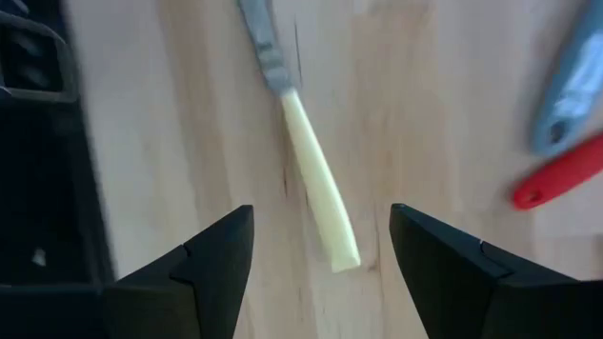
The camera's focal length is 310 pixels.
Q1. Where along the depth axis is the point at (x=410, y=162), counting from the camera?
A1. Around 18.1 centimetres.

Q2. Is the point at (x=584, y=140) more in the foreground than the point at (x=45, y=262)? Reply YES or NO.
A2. YES.

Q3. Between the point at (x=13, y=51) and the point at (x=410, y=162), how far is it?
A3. That's roughly 23.3 centimetres.

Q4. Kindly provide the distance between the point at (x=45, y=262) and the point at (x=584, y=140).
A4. Straight line: 35.6 centimetres.

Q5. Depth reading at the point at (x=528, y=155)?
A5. Approximately 17.1 centimetres.

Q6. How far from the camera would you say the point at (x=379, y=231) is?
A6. It's about 18.8 centimetres away.

